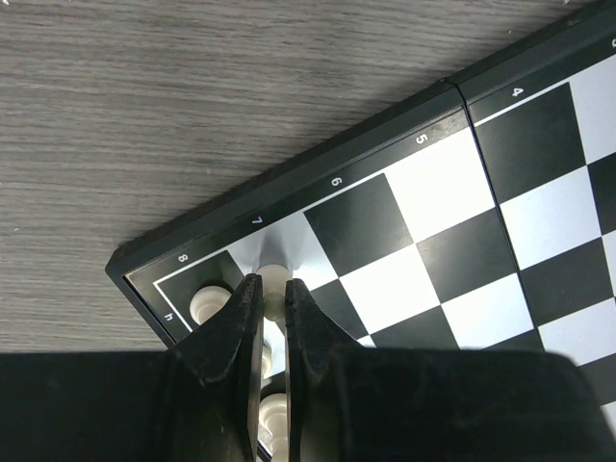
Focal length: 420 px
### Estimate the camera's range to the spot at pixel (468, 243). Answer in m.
I'd estimate 0.162 meters.

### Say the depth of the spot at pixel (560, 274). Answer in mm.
I'd say 172 millimeters.

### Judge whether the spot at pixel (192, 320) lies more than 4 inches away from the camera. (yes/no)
Yes.

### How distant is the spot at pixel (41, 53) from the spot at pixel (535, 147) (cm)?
Estimated: 17.2 centimeters.

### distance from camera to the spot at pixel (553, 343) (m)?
Roughly 0.187 meters from the viewpoint.

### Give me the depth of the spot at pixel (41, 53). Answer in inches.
5.3 inches, roughly.

